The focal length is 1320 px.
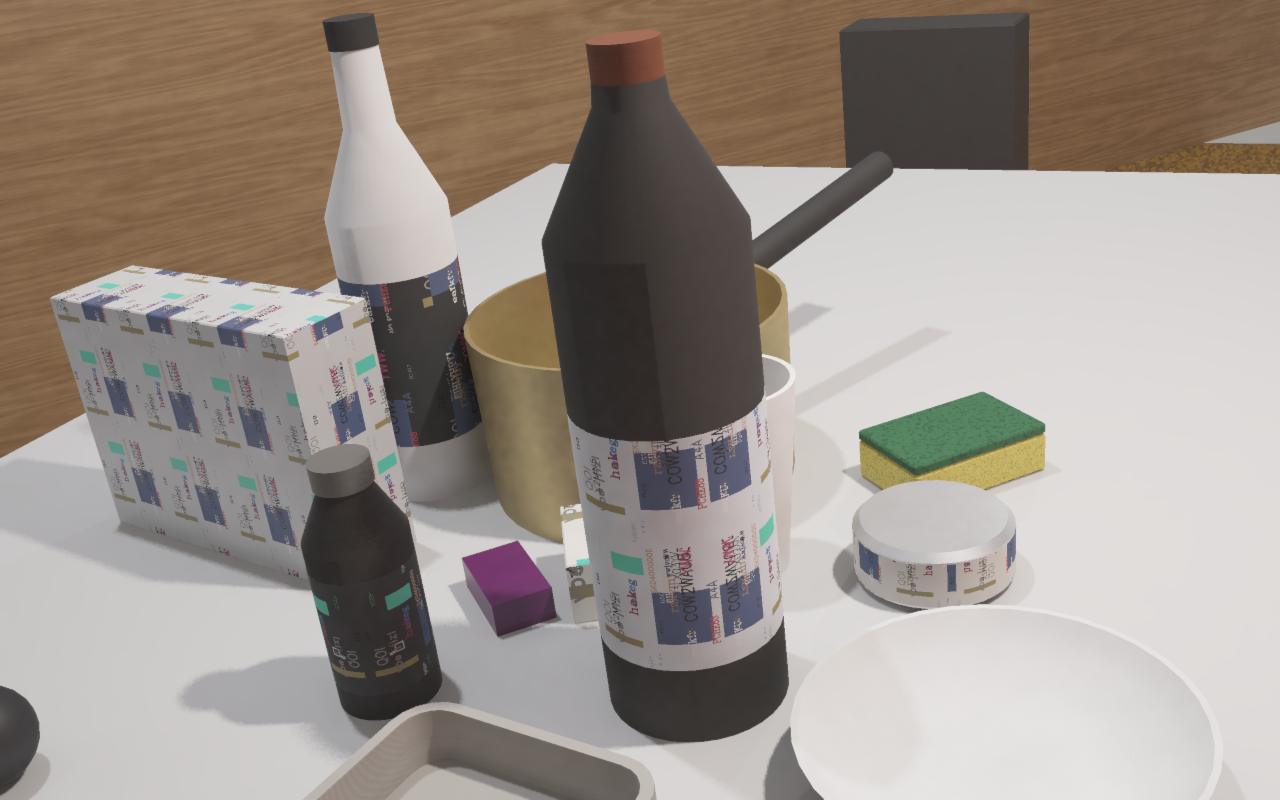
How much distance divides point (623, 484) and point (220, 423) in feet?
1.033

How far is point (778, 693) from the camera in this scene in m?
0.620

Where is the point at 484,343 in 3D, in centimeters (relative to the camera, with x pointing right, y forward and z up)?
(-10.0, 84.6, 3.6)

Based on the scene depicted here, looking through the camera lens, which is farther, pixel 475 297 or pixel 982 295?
pixel 475 297

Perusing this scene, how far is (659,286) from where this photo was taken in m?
0.515

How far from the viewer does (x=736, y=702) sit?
0.601m

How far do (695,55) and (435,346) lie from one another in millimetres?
3029

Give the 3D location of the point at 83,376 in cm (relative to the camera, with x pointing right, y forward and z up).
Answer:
(-35.0, 82.9, 1.5)

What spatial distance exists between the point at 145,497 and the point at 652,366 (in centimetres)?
46.0

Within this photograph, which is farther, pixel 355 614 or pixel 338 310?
pixel 338 310

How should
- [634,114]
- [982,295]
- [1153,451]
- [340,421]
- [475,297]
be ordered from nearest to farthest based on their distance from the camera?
[634,114], [340,421], [1153,451], [982,295], [475,297]

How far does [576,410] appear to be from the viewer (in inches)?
22.05

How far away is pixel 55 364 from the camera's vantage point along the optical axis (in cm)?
319.2

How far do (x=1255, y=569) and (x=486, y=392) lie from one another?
0.431 m

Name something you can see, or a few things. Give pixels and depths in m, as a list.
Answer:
- bottle (367, 589): 0.619 m

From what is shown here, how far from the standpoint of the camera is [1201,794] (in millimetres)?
496

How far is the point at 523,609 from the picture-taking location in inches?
27.70

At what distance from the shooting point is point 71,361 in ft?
2.724
